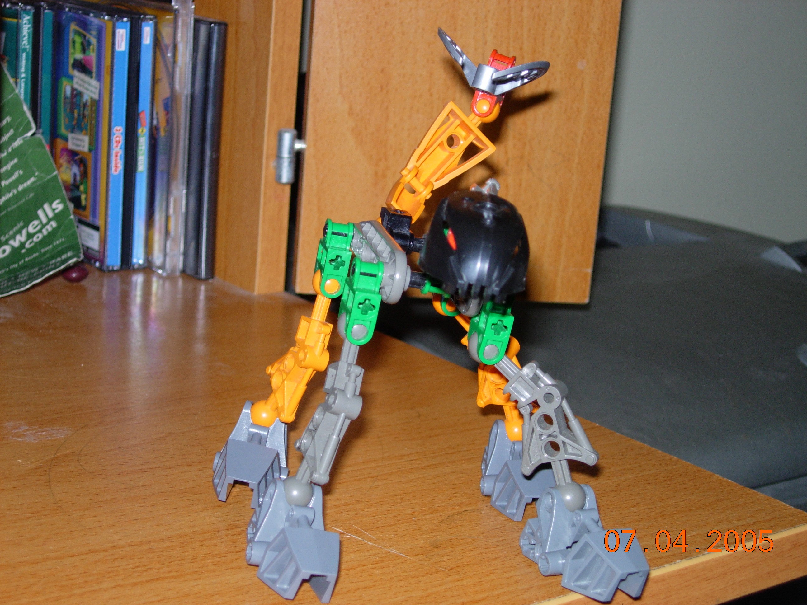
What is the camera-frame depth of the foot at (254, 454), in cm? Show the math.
Edges: (246, 401), (255, 508)
Real size across the view ≈ 3.5 cm
Size in pixels = √((255 - 246)² + (508 - 401)²) = 107 px
Focal length ≈ 1670 px
Distance = focal length · real size / size in pixels = 1670 · 3.5 / 107 = 54.6 cm
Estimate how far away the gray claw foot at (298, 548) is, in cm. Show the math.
Edges: (289, 477), (289, 599)
Real size across the view ≈ 3.4 cm
Size in pixels = 599 - 477 = 122 px
Distance = focal length · real size / size in pixels = 1670 · 3.4 / 122 = 46.5 cm
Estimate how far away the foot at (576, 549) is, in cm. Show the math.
Edges: (538, 499), (638, 597)
Real size across the view ≈ 4.1 cm
Size in pixels = √((638 - 538)² + (597 - 499)²) = 140 px
Distance = focal length · real size / size in pixels = 1670 · 4.1 / 140 = 48.9 cm
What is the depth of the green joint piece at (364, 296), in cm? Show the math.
Edges: (369, 262), (351, 342)
Real size across the view ≈ 2.4 cm
Size in pixels = √((369 - 351)² + (342 - 262)²) = 82 px
Distance = focal length · real size / size in pixels = 1670 · 2.4 / 82 = 48.9 cm
